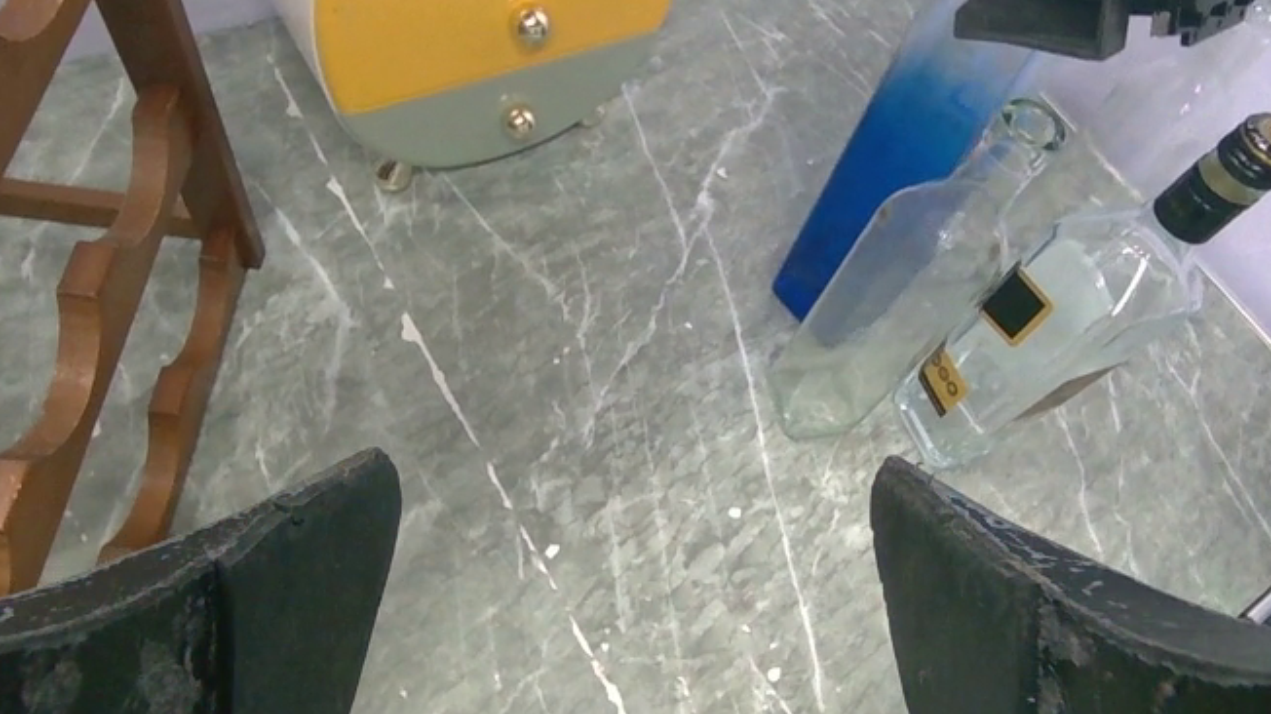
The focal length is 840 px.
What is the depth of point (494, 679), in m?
0.438
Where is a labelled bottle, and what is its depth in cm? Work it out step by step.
Position in the image: (1102, 289)
Endpoints: (1062, 220), (1144, 344)
Apparent size = sqrt((1144 - 1062)^2 + (344 - 220)^2) = 149 px
Actual size ≈ 7.5 cm
Distance = focal length * actual size / apparent size = 840 * 7.5 / 149 = 42.3 cm
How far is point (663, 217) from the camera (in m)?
0.606
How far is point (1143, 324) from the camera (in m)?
0.405
